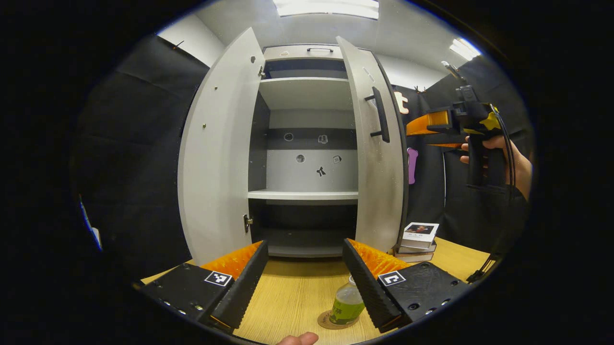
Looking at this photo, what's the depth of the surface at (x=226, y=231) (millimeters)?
259 mm.

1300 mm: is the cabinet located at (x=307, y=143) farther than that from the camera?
No.

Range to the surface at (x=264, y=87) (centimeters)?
46.8 cm.

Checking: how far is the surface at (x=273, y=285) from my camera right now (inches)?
14.2 in.

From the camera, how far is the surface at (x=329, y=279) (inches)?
16.1 in.

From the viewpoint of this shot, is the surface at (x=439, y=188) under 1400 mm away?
Yes.

